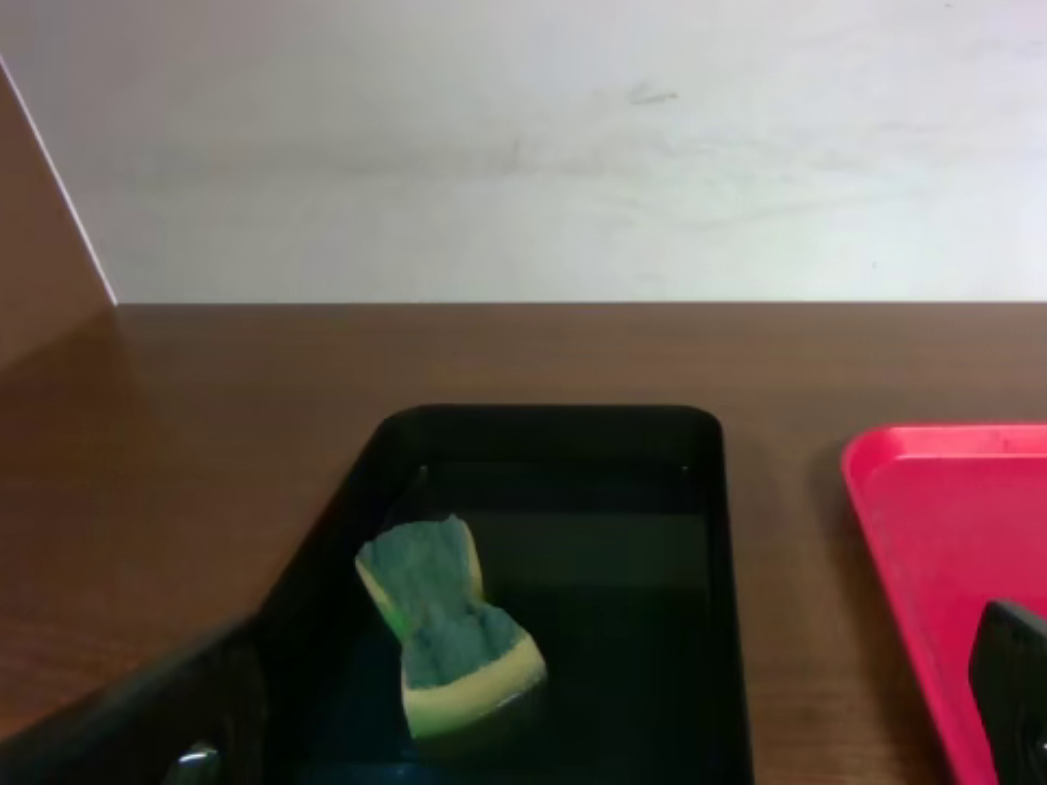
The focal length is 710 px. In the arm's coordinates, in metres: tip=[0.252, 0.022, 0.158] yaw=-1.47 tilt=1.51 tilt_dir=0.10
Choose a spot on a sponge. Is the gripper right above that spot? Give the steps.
Sponge: at (470, 655)
Where the gripper would land: below the image
Offset right in the image ~ -0.064 m
Offset up in the image ~ 0.114 m
Image right, in the arm's axes = (cos(yaw), sin(yaw)) = (cos(-1.47), sin(-1.47)) = (0.101, -0.995)
Image up, in the arm's axes = (-sin(yaw), cos(yaw)) = (0.995, 0.101)
Move = offset right * image right + offset up * image up = -0.064 * (0.101, -0.995) + 0.114 * (0.995, 0.101) = (0.107, 0.075) m
Goal = tip + move = (0.252, 0.022) + (0.107, 0.075) = (0.359, 0.097) m
Distance to move = sqrt(0.107**2 + 0.075**2) = 0.131 m
Lined up (within 0.02 m)? 0.131 >= 0.02, so no
